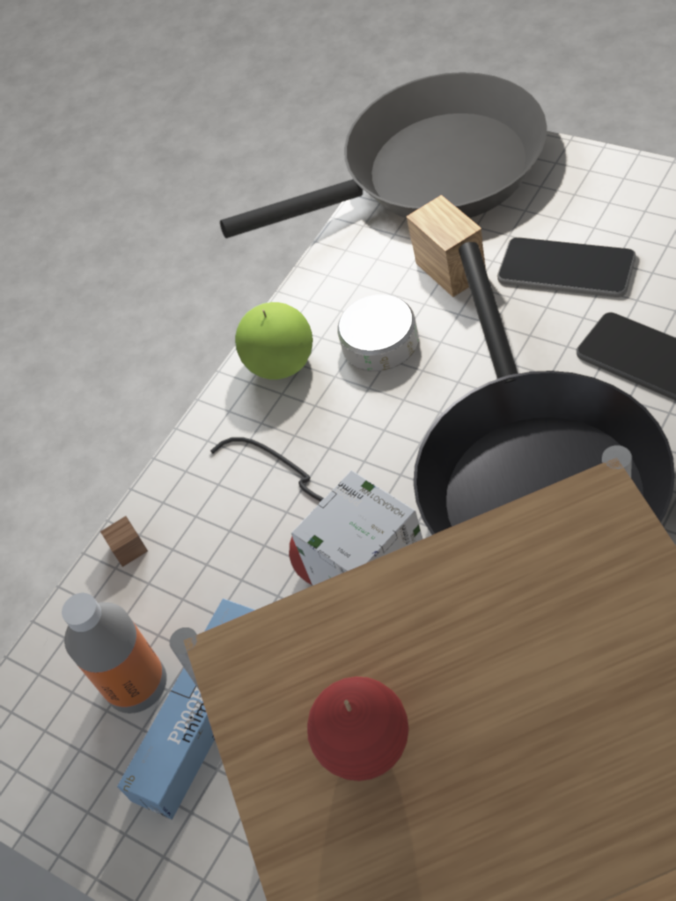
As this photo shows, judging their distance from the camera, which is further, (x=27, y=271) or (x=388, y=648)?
(x=27, y=271)

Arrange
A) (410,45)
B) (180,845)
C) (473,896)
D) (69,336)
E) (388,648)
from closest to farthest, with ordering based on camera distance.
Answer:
(473,896) < (388,648) < (180,845) < (69,336) < (410,45)

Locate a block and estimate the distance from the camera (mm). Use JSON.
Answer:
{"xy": [443, 243], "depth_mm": 1262}

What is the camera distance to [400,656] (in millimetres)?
757

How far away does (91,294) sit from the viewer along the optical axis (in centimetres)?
260.1

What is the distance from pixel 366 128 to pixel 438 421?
0.48 metres

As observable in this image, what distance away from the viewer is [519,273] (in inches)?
51.34

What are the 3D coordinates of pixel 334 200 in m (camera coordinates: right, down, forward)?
(-0.004, -0.291, 1.381)

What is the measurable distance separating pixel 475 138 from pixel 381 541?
0.71 m

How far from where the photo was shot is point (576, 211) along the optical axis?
4.442 ft

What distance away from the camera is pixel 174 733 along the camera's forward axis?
1.03 m

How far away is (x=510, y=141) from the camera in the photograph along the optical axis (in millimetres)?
1438

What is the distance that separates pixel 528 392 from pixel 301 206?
1.218 feet

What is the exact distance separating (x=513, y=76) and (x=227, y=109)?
69.0 centimetres

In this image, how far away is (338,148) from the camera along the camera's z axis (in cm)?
272.9

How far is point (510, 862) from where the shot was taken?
670 millimetres

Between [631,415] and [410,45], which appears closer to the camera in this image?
[631,415]

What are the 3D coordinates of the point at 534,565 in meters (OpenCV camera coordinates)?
(0.129, 0.075, 0.777)
